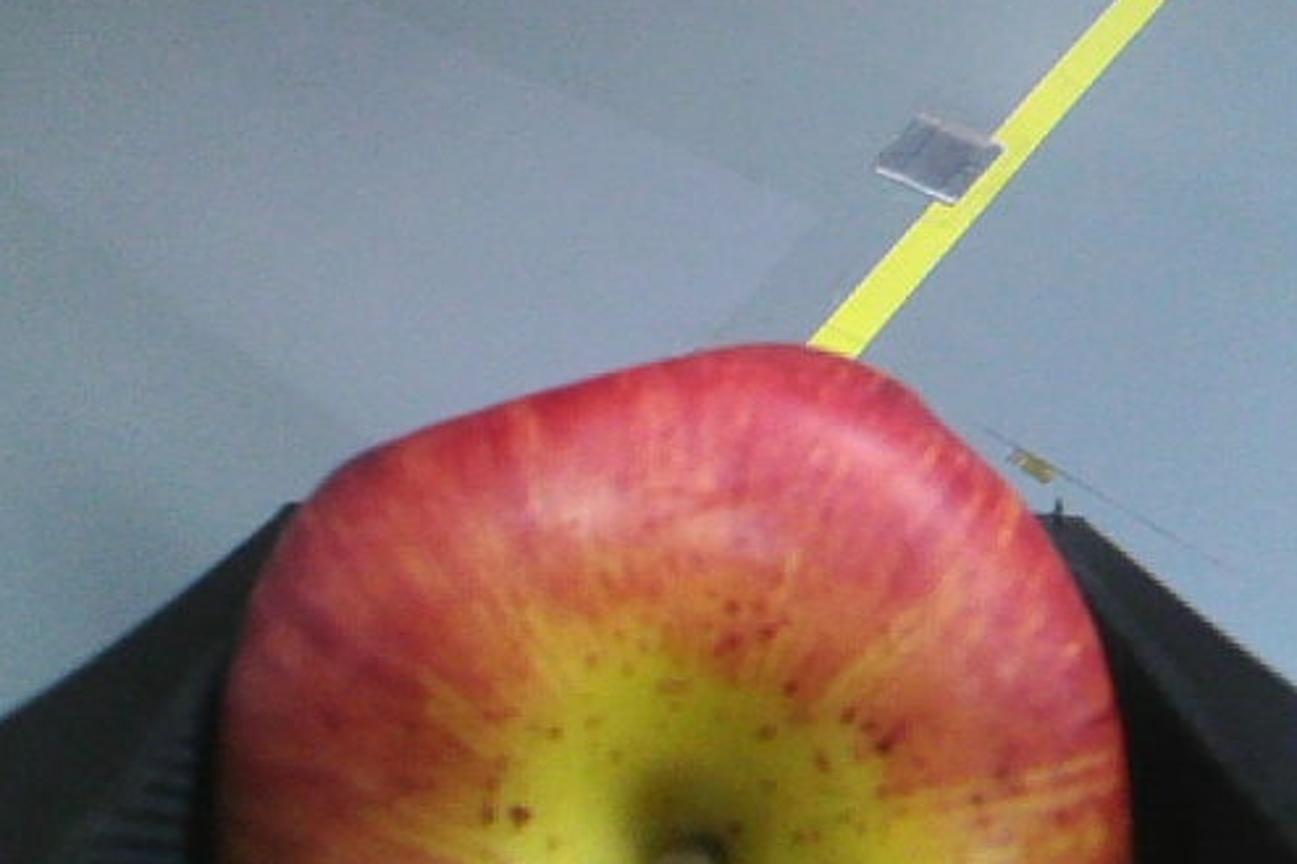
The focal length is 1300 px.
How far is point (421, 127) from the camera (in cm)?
175.2
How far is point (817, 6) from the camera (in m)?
1.834
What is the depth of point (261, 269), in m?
1.602
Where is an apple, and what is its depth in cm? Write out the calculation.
Pixel: (689, 649)
Edges: (237, 648), (1098, 648)
Apparent size = 1098 − 237 = 861 px
Real size ≈ 6.0 cm
Distance = focal length × real size ÷ apparent size = 1300 × 6.0 ÷ 861 = 9.1 cm
